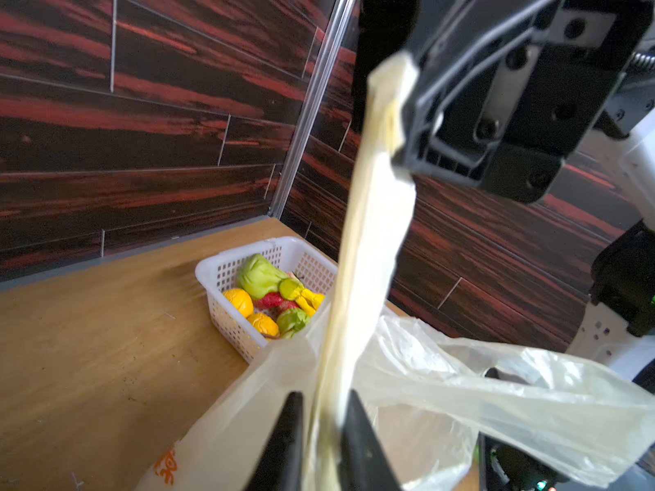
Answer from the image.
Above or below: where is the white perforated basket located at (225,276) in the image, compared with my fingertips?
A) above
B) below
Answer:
A
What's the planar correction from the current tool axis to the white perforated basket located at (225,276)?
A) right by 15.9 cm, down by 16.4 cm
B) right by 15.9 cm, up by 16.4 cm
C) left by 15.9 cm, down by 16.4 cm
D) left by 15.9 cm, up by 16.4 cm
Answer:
C
